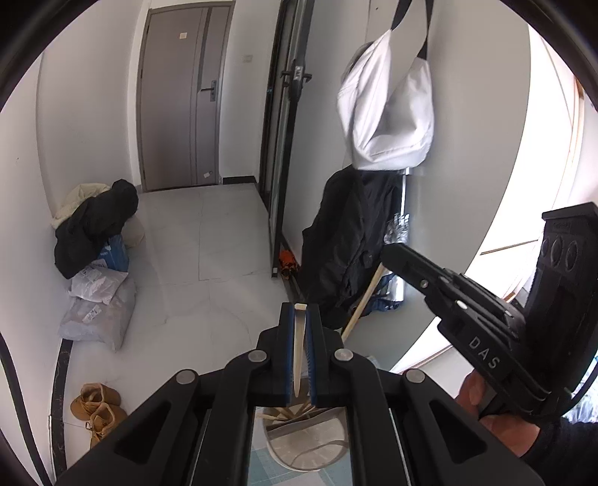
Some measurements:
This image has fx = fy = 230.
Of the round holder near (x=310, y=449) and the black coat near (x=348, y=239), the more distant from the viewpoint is the black coat.
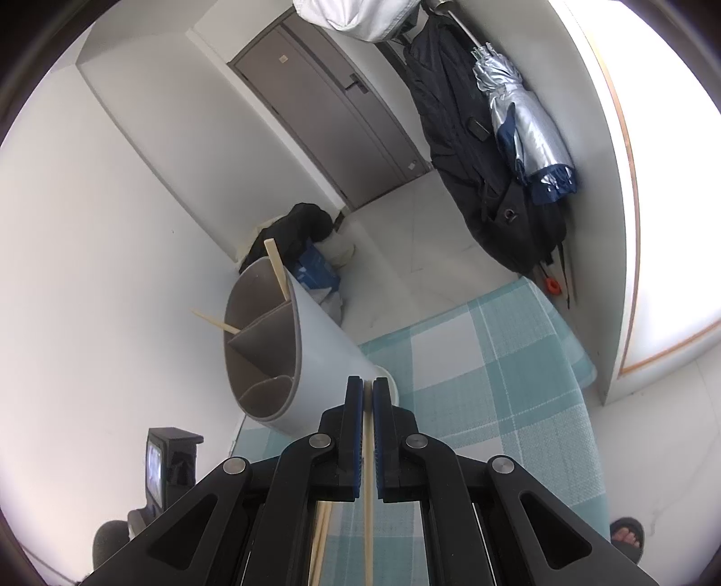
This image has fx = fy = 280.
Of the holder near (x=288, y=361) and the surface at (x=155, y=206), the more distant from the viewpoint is the surface at (x=155, y=206).
